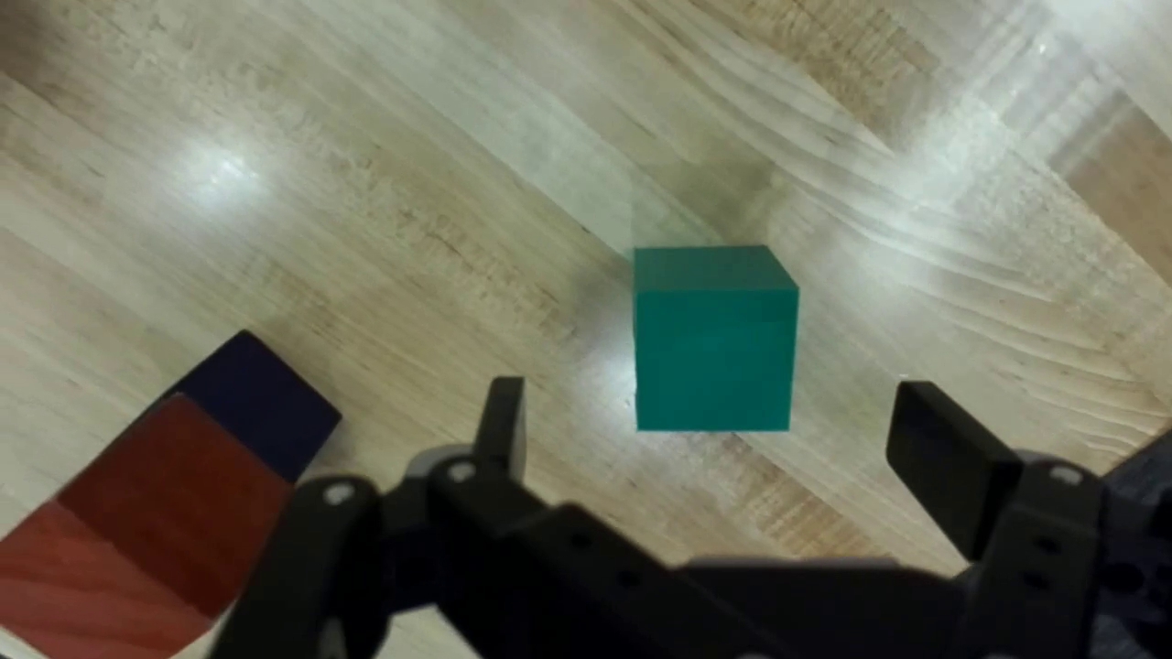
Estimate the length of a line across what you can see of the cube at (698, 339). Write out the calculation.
True size ≈ 4.4 cm
Edge pixels: (634, 339), (796, 339)
Apparent size = 796 − 634 = 162 px
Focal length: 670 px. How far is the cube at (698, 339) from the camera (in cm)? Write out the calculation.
Distance = focal length × true size / apparent size = 670 × 4.4 / 162 = 18.2 cm
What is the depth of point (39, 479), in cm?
28.6
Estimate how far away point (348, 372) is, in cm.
25.1
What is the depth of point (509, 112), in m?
0.208
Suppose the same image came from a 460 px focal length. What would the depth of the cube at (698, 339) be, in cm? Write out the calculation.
Distance = focal length × true size / apparent size = 460 × 4.4 / 162 = 12.5 cm
